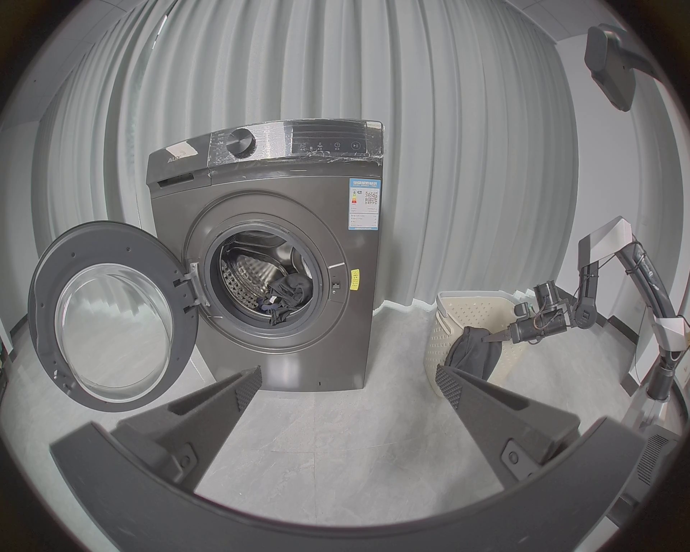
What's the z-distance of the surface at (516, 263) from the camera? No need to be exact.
118 cm.

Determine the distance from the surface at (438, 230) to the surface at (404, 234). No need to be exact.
22 cm.

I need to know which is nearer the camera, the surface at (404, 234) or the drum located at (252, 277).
The drum located at (252, 277).

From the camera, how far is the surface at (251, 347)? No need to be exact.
53 cm.

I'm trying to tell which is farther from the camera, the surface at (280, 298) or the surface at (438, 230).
The surface at (438, 230).

